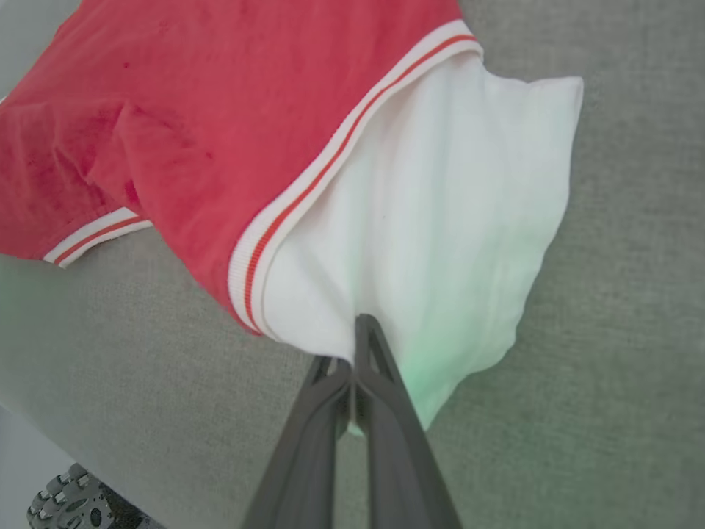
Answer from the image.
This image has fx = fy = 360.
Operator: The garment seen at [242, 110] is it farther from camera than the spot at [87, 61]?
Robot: no
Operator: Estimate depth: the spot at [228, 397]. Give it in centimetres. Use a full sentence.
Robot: The spot at [228, 397] lies at roughly 18.7 cm from the camera.
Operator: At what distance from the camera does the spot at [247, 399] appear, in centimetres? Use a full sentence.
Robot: The distance from the camera to the spot at [247, 399] is 18.3 cm.
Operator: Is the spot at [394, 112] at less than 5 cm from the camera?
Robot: no
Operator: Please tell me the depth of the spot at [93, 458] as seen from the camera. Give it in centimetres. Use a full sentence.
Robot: Seen from the camera, the spot at [93, 458] lies at a depth of 23.1 cm.
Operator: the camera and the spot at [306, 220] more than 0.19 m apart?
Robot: no
